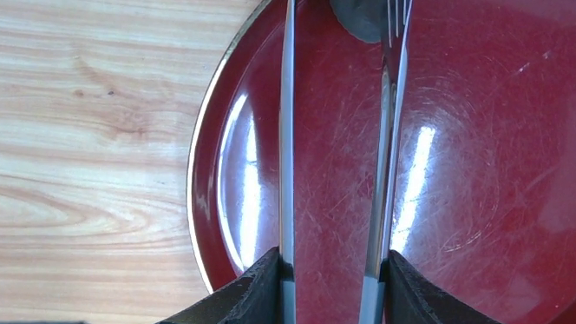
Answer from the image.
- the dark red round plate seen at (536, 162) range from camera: 235 mm.
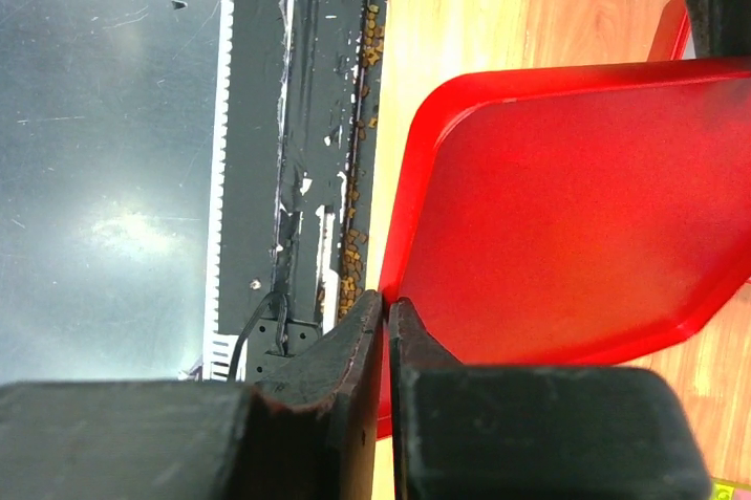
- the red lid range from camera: 156 mm.
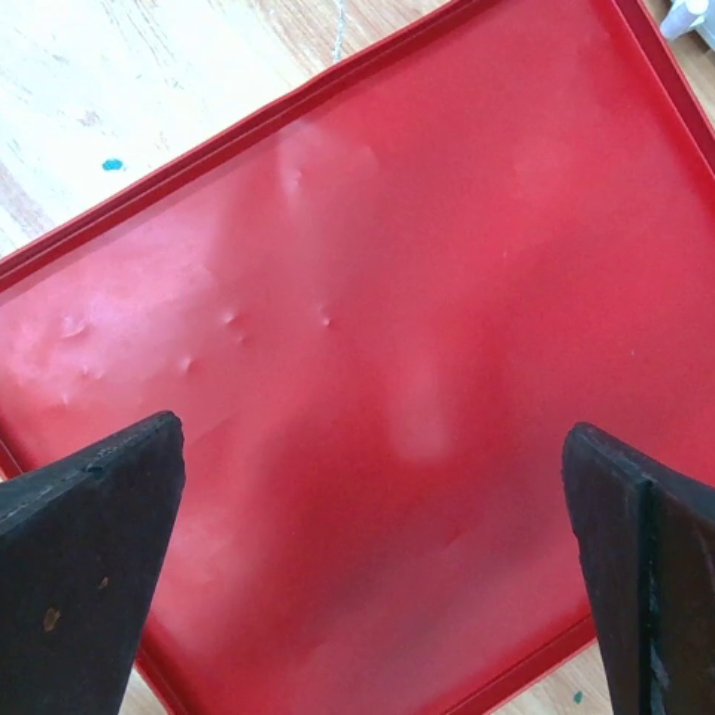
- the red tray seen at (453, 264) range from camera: 210 mm.
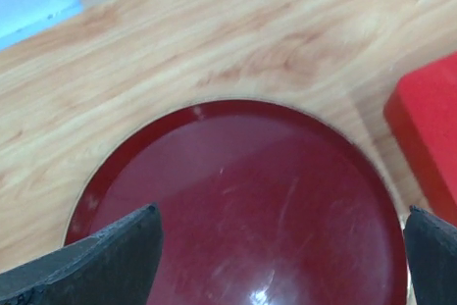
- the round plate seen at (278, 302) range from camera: 373 mm.
